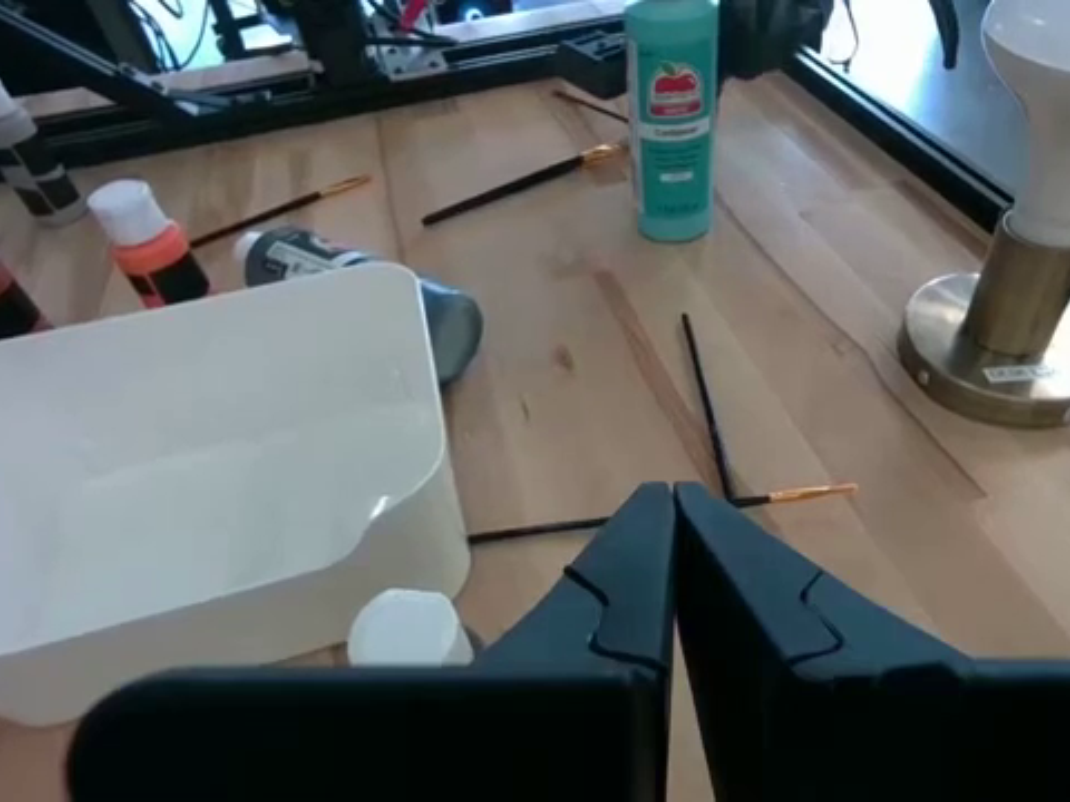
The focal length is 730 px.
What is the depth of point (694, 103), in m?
0.40
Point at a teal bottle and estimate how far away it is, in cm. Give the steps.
Location: (676, 119)
Edge pixels: (631, 121), (714, 121)
Span in the image = 714 - 631 = 83 px
True span ~ 4.6 cm
Depth = focal length * true span / span in the image = 730 * 4.6 / 83 = 40.5 cm
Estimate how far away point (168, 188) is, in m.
0.55
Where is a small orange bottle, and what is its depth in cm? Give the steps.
Location: (152, 252)
Edge pixels: (114, 260), (180, 227)
Span in the image = sqrt((180 - 114)**2 + (260 - 227)**2) = 74 px
True span ~ 3.4 cm
Depth = focal length * true span / span in the image = 730 * 3.4 / 74 = 33.5 cm
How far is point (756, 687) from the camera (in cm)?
6.8
